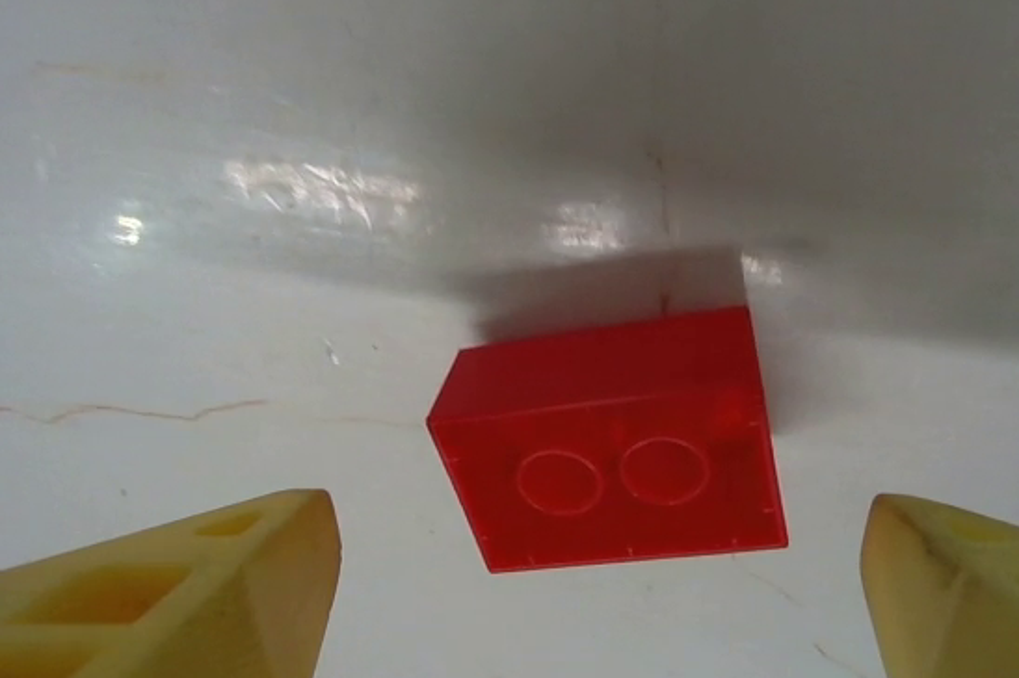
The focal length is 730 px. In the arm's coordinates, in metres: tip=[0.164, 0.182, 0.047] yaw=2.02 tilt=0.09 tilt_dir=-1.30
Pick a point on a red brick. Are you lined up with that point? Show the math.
Red brick: at (614, 463)
Going straight down, the gripper lands at: (609, 462)
Offset right in the picture: about 0.001 m
Offset up in the picture: about 0.000 m
Picture right, in the arm's axes = (cos(yaw), sin(yaw)) = (cos(2.02), sin(2.02)) = (-0.434, 0.901)
Picture up, in the arm's axes = (-sin(yaw), cos(yaw)) = (-0.901, -0.434)
Move = offset right * picture right + offset up * picture up = 0.001 * (-0.434, 0.901) + 0.000 * (-0.901, -0.434) = (0.000, 0.001) m
Target = tip + move = (0.164, 0.182) + (0.000, 0.001) = (0.164, 0.183) m
Distance to move = sqrt(0.000^2 + 0.001^2) = 0.001 m
Lined up (within 0.02 m)? 0.001 < 0.02, so yes
